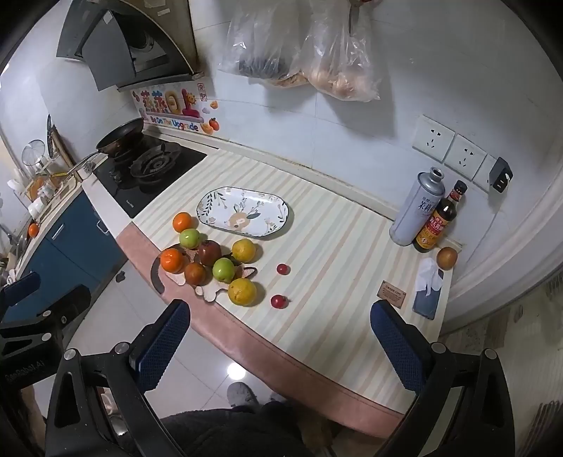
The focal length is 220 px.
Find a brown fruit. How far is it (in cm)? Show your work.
Location: (210, 251)
Opposite edges: (200, 244), (217, 260)
Apparent span = √((217 - 200)² + (260 - 244)²) = 23 px
Real span ≈ 5.7 cm
Depth = focal length × real span / apparent span = 220 × 5.7 / 23 = 54.5 cm
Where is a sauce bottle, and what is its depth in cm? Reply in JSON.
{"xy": [444, 213], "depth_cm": 41.9}
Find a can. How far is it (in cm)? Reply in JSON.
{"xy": [427, 191], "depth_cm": 40.0}
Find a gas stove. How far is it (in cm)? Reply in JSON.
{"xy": [137, 175], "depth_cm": 73.8}
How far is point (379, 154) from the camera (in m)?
0.498
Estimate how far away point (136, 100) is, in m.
0.930
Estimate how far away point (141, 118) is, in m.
0.885
